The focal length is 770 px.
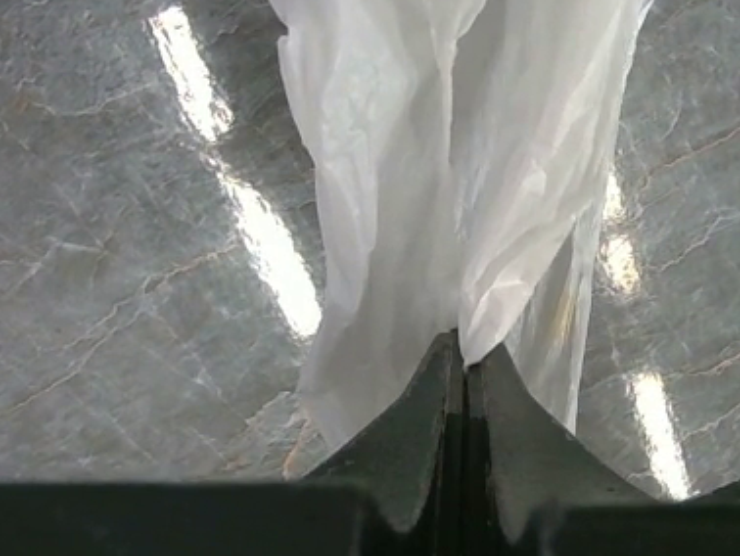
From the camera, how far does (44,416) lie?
10.82 inches

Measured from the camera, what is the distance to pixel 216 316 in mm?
267

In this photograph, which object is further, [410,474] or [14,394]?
[14,394]

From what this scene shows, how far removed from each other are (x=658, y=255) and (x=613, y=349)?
0.041 m

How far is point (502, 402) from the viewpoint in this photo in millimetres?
106

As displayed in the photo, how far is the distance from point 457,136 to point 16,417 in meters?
0.195

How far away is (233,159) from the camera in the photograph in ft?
0.809

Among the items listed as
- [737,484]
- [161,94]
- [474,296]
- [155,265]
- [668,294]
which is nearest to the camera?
[474,296]

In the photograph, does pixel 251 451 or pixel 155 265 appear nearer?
pixel 155 265

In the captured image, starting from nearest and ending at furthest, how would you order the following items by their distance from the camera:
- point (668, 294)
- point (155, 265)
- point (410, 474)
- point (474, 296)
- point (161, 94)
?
point (410, 474) → point (474, 296) → point (161, 94) → point (155, 265) → point (668, 294)

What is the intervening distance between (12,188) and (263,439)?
0.387ft

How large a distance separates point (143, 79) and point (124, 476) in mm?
141

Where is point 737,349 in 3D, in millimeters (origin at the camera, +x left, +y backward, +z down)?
(-151, -299, 30)

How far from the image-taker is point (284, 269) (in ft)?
0.863

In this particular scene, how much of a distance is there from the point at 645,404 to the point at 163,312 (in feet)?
0.618

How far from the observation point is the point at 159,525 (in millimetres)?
35

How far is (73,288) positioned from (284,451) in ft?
0.307

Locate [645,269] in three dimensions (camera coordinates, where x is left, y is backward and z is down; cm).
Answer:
(-10.4, -27.9, -0.3)

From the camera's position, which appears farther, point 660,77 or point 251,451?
point 251,451

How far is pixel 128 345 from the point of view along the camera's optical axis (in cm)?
26.8

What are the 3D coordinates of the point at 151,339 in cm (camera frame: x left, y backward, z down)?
(7.1, -26.8, 2.0)

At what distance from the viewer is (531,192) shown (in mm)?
142

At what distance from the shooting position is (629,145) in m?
0.259
